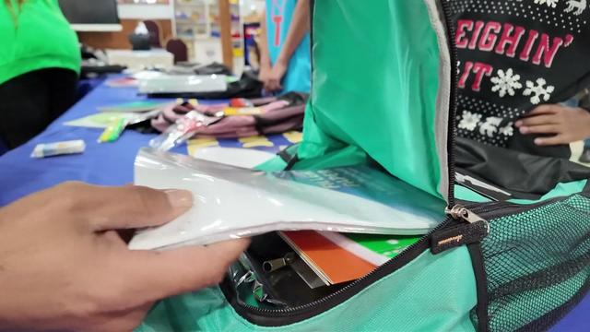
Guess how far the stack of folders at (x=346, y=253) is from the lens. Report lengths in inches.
21 in
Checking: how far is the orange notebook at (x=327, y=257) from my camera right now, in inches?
21 in
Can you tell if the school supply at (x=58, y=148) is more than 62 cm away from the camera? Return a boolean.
true
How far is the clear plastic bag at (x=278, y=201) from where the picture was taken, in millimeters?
537 mm
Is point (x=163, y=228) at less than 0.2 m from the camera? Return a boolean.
false
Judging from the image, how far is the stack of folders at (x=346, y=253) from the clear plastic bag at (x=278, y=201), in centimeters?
7 cm
